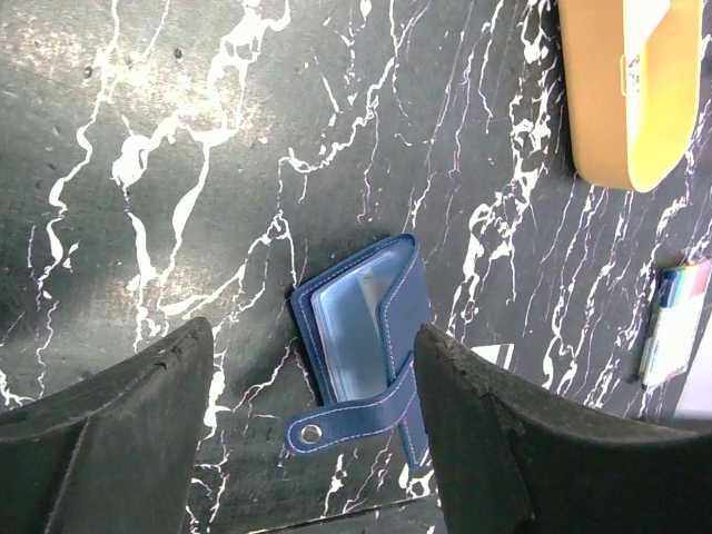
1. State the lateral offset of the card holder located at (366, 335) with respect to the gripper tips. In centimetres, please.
2.7 right
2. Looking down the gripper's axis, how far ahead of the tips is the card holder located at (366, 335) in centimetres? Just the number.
5.6
